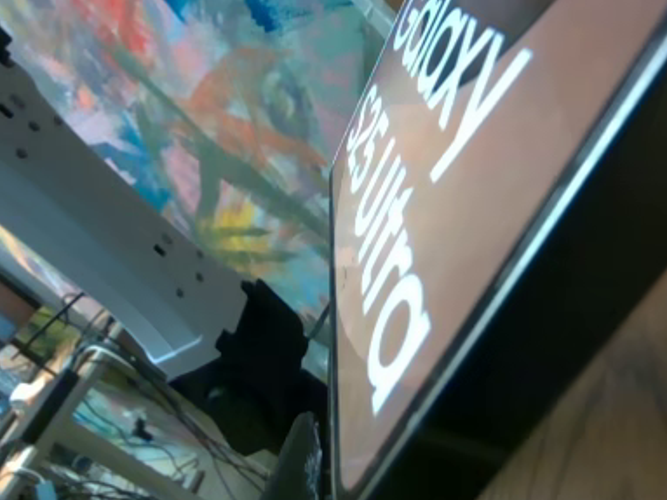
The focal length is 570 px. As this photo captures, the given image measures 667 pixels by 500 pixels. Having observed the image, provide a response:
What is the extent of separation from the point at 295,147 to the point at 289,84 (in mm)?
129

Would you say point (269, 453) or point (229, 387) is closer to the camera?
point (229, 387)

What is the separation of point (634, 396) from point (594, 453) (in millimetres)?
38

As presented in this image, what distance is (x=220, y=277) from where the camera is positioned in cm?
35.6

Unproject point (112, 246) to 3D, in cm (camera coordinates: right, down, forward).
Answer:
(-12.0, -0.2, 30.4)

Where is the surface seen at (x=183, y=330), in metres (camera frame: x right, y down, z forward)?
(-0.087, 0.047, 0.329)

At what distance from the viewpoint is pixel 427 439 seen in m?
0.064

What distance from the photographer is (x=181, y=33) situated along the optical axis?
931 mm

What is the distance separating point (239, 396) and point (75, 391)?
1330 millimetres

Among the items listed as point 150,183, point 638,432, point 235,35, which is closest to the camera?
point 638,432

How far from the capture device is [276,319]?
384 mm

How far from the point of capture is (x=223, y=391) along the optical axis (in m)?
0.344

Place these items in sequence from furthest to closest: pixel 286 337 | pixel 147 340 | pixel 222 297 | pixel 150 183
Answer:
pixel 150 183 > pixel 286 337 > pixel 222 297 > pixel 147 340

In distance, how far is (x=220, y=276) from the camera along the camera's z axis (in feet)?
1.171

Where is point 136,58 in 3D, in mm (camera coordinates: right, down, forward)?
(-353, -344, 1007)

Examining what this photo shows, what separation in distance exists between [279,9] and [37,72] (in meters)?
0.608

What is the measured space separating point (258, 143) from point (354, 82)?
0.831ft

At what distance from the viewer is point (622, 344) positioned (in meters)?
0.335

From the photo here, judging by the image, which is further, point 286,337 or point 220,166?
point 220,166

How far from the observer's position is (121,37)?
987mm

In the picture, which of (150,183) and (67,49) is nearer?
(67,49)

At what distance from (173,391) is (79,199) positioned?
0.440ft

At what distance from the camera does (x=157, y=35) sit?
3.127 ft
